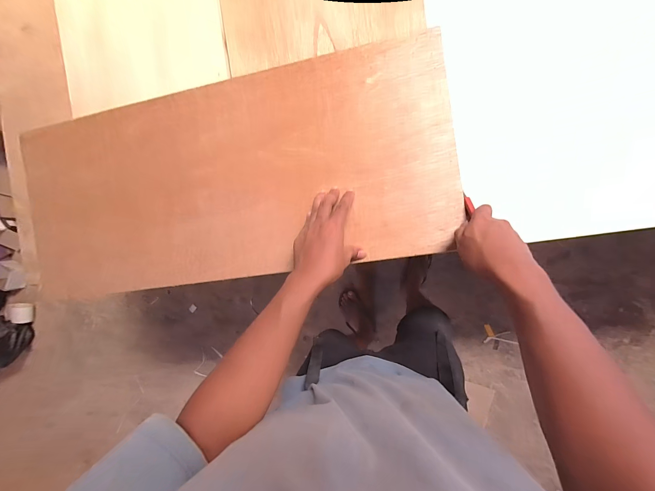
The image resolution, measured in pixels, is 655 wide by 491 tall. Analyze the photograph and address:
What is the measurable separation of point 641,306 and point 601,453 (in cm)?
139.0

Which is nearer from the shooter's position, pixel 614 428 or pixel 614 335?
pixel 614 428

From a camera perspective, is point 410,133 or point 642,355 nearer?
point 410,133

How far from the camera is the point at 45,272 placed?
0.580 meters

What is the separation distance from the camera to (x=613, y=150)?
0.823m

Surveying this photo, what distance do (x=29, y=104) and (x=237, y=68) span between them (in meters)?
0.548

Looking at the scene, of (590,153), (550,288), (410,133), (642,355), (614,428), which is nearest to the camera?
(614,428)

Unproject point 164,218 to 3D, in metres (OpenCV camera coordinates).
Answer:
(-0.310, -0.052, 0.535)

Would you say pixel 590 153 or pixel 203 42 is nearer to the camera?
pixel 203 42

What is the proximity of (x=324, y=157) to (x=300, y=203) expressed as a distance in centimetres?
9.0

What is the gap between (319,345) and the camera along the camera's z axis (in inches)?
25.96

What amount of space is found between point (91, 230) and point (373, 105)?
0.598 metres

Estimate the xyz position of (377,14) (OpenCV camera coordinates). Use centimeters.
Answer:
(8.8, -40.2, 48.9)

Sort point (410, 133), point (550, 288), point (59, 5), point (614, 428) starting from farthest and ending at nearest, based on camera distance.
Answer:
point (59, 5) → point (410, 133) → point (550, 288) → point (614, 428)

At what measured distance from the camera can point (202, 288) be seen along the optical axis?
1.449 meters

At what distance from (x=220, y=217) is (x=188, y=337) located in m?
1.287

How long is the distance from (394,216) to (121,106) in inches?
22.26

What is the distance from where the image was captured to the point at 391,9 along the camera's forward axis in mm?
485

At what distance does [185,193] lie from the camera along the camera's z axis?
0.525m

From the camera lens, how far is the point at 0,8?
0.657 metres

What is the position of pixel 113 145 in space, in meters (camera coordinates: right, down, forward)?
(-0.426, -0.199, 0.558)

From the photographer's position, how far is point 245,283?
4.672ft

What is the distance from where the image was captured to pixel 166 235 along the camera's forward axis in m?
0.539
